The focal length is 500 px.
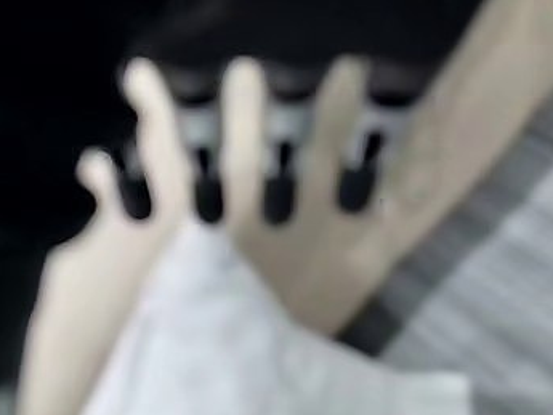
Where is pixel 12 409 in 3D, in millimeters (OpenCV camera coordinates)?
(-44, 34, 79)

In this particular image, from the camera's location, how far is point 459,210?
2.230 feet

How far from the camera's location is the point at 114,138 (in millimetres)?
69

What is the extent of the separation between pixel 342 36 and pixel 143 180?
0.332 feet

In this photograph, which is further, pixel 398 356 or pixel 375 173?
pixel 398 356

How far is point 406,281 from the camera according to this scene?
0.655 meters

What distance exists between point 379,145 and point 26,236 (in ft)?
0.318

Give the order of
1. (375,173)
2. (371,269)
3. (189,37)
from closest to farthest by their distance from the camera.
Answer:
(189,37) < (375,173) < (371,269)

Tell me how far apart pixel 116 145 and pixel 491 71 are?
618 millimetres

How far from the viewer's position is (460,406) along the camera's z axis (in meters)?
0.531

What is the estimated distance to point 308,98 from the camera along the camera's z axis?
0.485ft

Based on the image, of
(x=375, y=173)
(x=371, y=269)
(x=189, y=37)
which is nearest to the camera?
(x=189, y=37)

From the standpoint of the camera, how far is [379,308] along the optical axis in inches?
25.55

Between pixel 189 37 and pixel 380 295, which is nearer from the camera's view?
pixel 189 37

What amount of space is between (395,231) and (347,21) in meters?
0.510

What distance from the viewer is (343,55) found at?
9.5cm

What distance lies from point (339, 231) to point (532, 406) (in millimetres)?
287

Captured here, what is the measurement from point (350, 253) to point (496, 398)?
23.2 centimetres

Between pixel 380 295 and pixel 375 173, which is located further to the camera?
pixel 380 295

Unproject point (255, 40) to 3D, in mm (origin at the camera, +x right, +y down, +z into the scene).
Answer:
(-4, -27, 91)

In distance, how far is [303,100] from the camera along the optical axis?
14.7 centimetres

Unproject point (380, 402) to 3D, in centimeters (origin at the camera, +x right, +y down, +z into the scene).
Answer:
(10.5, 19.5, 48.7)

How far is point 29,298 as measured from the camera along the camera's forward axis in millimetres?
73
